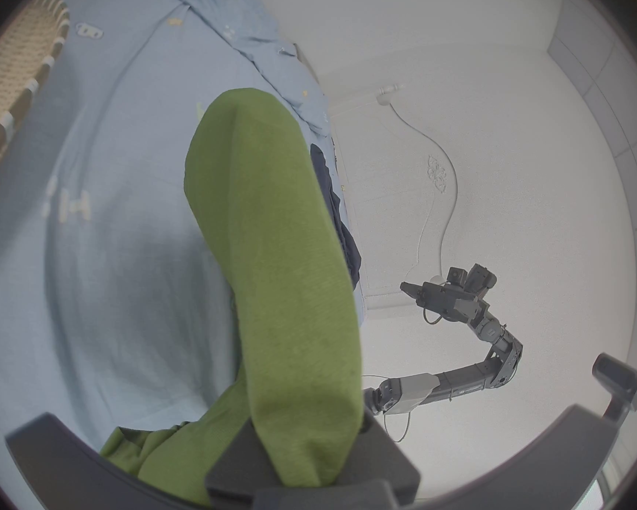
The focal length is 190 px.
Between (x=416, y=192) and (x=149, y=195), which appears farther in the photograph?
(x=416, y=192)

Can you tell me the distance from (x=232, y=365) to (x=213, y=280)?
0.370 ft

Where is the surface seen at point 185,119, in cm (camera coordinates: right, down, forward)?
(-18.1, -19.0, 19.6)

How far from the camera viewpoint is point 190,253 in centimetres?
19.2

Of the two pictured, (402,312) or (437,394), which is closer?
(437,394)

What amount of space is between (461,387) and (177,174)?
0.698 metres

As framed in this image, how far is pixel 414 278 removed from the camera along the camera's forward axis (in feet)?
3.142

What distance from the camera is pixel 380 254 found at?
102.8 cm

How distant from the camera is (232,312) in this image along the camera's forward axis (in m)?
0.228

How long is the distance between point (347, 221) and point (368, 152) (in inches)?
18.08

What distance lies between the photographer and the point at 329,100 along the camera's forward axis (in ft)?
4.007

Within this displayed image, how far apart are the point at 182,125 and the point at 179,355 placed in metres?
0.284

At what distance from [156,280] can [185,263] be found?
0.040m

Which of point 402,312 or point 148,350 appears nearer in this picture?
point 148,350

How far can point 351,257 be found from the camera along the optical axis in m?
0.746

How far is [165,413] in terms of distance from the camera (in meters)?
0.113

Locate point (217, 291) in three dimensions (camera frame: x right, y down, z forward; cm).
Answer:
(-12.6, 4.6, 21.8)

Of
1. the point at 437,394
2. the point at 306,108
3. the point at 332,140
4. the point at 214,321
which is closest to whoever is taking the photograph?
the point at 214,321

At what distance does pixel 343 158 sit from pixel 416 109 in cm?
58.2

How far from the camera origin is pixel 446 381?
37.8 cm

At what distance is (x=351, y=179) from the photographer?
3.630ft

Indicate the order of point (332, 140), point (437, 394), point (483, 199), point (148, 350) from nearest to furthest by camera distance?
point (148, 350) < point (437, 394) < point (483, 199) < point (332, 140)

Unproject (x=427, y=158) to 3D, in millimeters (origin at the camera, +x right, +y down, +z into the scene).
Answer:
(622, -551, 935)
